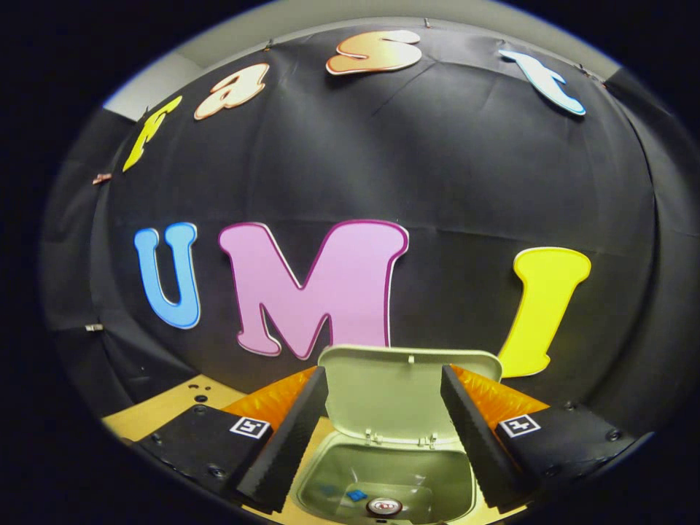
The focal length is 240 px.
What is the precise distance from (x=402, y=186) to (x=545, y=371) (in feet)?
1.570

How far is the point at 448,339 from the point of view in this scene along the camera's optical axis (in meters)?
0.334

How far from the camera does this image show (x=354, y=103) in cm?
30.3

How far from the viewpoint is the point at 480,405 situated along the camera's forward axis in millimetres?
75

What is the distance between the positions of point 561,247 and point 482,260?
0.143 metres

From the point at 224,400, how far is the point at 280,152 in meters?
0.862

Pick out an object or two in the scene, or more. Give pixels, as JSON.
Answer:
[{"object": "red pop can", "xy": [384, 506]}, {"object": "pale green plastic bin", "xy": [390, 477]}]

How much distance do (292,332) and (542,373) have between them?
50.5 cm

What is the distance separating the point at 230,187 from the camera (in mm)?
382

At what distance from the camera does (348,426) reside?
218 millimetres

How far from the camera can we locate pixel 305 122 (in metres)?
0.329

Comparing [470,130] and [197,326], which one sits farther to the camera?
[197,326]

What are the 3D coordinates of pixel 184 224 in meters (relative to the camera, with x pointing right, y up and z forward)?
(-0.372, 0.098, 0.420)

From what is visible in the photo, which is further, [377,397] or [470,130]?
[470,130]

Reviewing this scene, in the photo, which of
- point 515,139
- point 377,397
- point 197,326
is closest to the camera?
point 377,397

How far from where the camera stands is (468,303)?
31.3 cm

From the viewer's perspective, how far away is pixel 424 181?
29.8 cm

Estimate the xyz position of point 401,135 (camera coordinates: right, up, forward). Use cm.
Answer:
(6.8, 21.3, 29.4)
